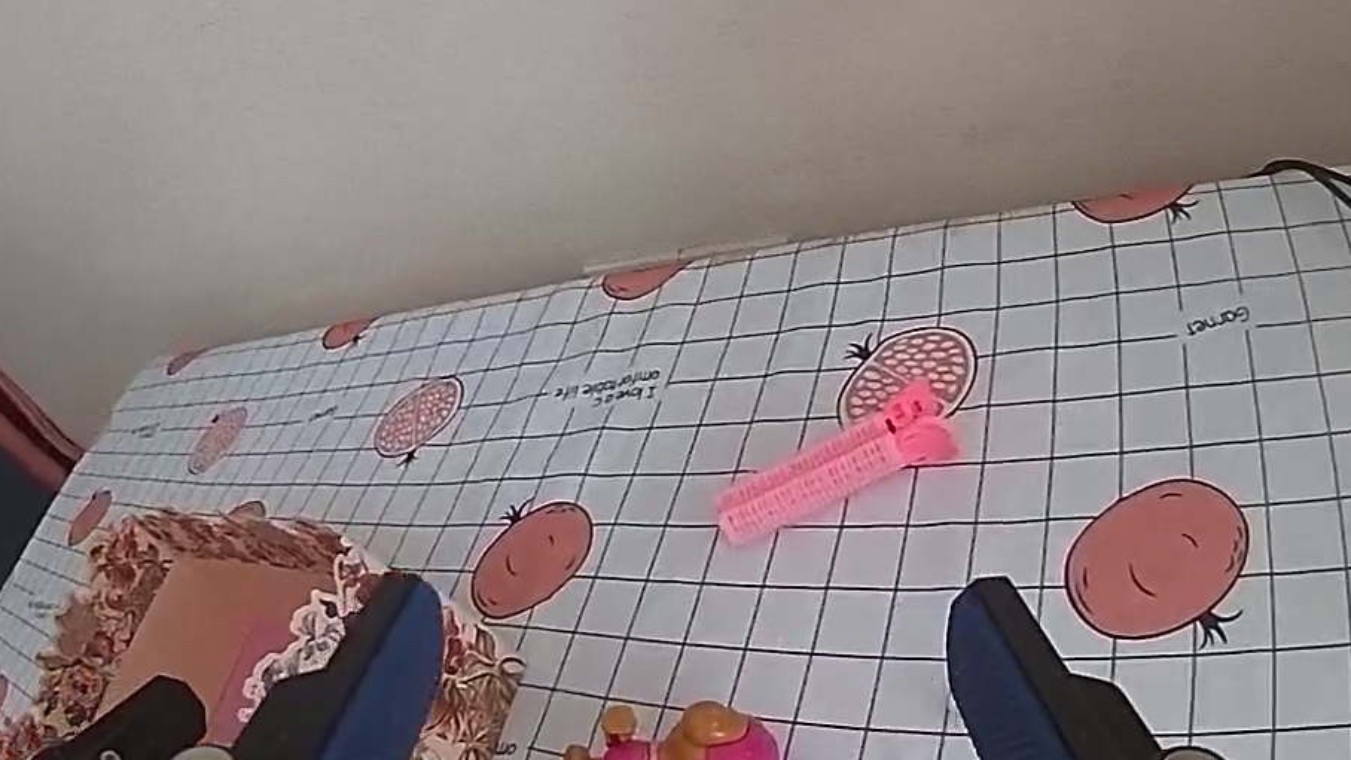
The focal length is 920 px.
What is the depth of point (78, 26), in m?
0.638
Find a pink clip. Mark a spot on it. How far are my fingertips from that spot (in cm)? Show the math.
Where the fingertips would meet: pixel (695, 597), depth ≈ 12.9 cm
Pink clip: pixel (905, 435), depth ≈ 36.1 cm
Forward = object depth - fingertip depth = 36.1 - 12.9 = 23.2 cm
Right of the fingertips ≈ 8.7 cm
Down from the fingertips ≈ -0.1 cm
Straight-line distance = √(forward² + right² + down²) = √(23.2² + 8.7² + (-0.1)²) = 24.8 cm
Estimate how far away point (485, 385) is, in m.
0.565
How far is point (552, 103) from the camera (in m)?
0.573
